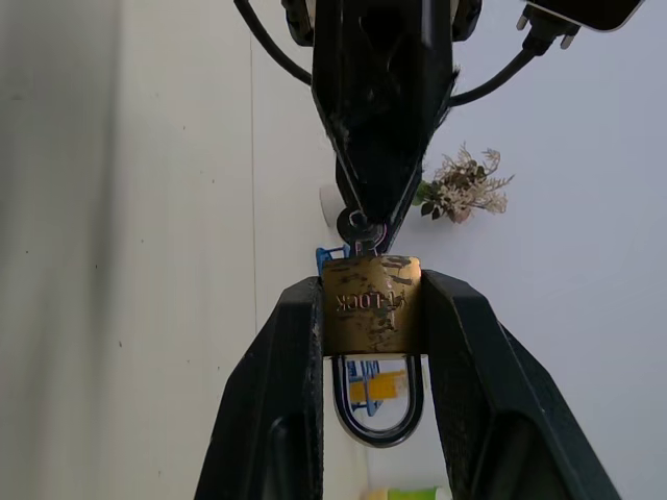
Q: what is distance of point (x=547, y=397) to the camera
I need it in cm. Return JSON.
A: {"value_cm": 6.3}
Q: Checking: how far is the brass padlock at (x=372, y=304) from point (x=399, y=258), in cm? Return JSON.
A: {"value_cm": 1.3}
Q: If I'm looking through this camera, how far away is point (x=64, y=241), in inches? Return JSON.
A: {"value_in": 6.9}
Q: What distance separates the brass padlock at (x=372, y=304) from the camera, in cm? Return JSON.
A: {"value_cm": 9.5}
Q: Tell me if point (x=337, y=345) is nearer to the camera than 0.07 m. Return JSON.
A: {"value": false}
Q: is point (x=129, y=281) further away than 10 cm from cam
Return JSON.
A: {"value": true}
